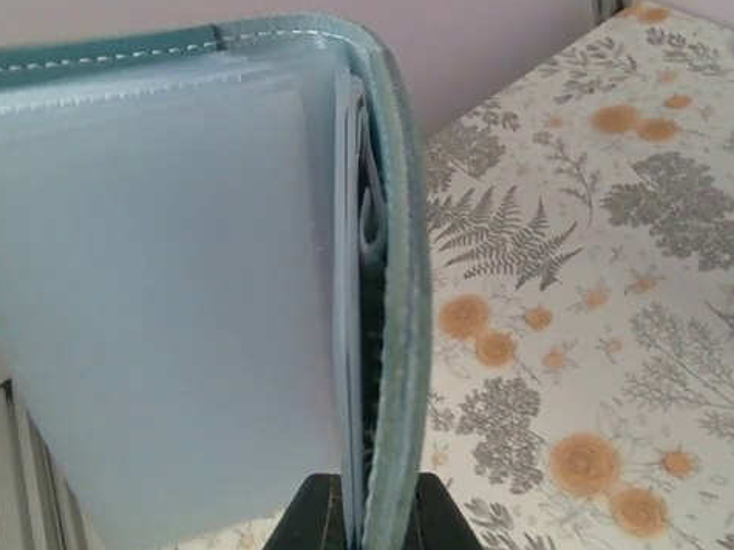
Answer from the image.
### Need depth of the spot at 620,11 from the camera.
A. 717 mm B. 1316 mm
A

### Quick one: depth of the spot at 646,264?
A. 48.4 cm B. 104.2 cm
A

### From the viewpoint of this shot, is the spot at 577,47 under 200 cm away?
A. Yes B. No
A

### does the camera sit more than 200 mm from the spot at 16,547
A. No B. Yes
B

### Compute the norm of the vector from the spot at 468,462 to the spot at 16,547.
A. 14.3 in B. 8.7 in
A

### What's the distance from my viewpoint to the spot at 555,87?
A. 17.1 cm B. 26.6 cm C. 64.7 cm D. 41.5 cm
C

